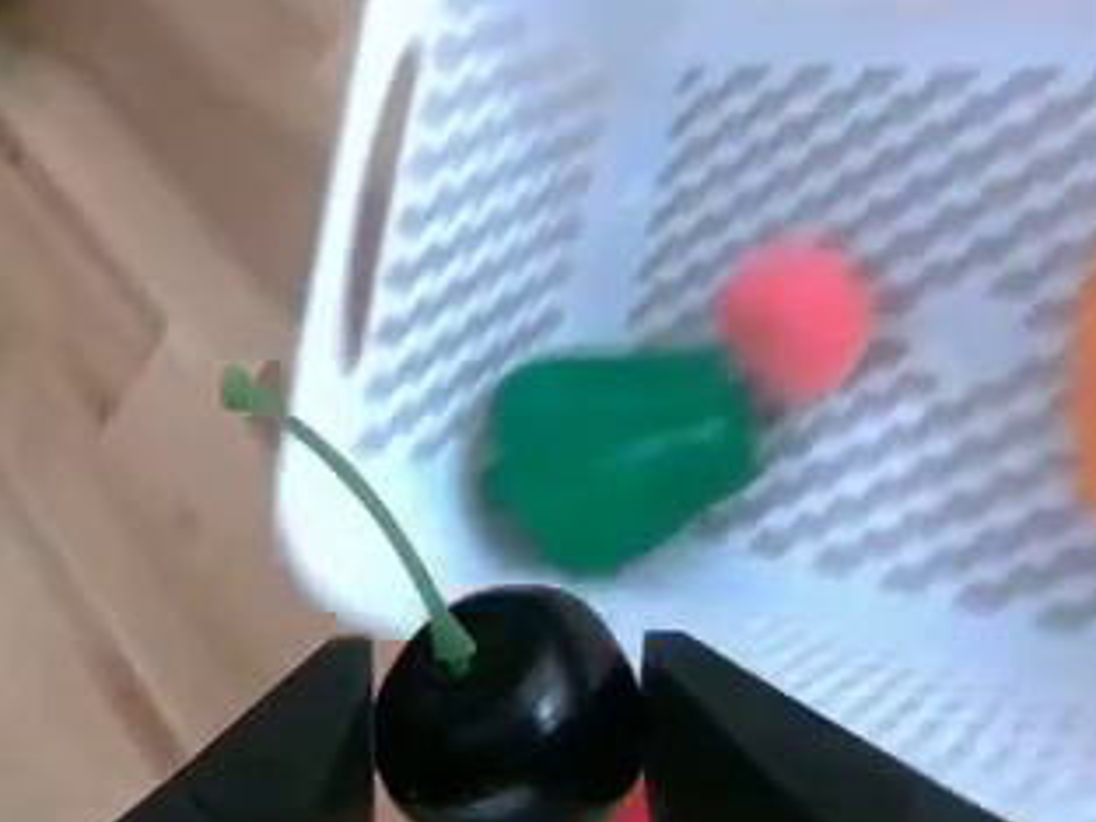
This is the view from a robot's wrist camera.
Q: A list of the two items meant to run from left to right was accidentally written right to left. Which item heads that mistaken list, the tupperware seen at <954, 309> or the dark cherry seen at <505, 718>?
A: the tupperware
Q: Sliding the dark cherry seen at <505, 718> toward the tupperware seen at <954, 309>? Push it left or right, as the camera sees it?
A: right
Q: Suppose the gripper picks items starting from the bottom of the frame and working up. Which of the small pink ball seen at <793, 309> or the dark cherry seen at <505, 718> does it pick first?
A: the dark cherry
